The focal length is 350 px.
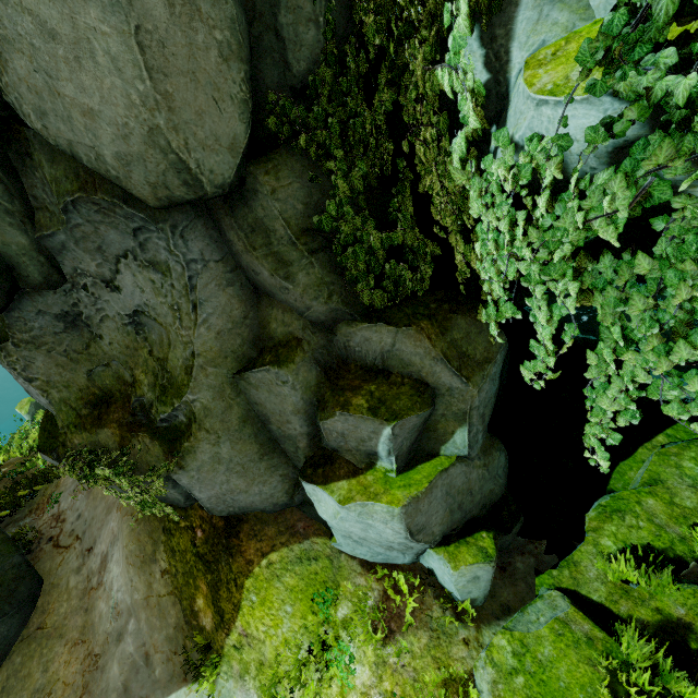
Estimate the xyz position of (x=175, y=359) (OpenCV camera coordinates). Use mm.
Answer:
(-2946, 175, 5910)

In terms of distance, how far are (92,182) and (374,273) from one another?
395 centimetres

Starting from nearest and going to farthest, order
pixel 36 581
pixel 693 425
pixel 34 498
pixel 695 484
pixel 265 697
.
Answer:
pixel 693 425 < pixel 265 697 < pixel 695 484 < pixel 36 581 < pixel 34 498

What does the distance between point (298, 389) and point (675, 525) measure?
7509mm

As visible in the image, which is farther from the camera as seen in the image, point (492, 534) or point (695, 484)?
point (695, 484)

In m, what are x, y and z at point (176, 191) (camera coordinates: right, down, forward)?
(-2.18, -1.99, 4.41)

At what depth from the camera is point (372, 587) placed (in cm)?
637

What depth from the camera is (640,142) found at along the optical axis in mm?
2352

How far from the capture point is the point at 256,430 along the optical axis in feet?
20.0

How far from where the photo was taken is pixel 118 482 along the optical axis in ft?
19.9

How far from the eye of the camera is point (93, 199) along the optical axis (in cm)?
461

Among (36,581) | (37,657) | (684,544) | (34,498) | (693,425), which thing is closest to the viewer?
(693,425)

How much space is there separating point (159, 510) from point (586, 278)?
771 centimetres

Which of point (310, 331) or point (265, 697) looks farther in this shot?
point (265, 697)

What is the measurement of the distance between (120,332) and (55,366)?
1307mm

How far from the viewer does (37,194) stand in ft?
16.2

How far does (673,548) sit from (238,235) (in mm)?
9274

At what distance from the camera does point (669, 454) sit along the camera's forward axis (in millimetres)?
7734

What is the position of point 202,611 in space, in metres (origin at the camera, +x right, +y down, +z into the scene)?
(-2.87, 5.13, 6.82)

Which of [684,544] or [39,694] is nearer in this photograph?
[684,544]

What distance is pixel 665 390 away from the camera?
123 inches

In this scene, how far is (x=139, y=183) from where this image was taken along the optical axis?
4312 mm

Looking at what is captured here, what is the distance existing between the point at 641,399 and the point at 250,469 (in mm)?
9662
